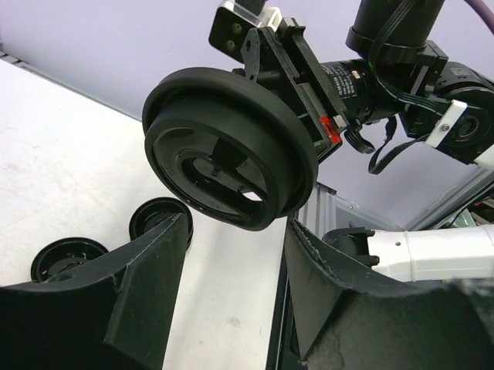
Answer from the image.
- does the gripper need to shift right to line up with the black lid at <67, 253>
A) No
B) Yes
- A
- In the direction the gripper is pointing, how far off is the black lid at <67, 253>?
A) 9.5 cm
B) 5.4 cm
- A
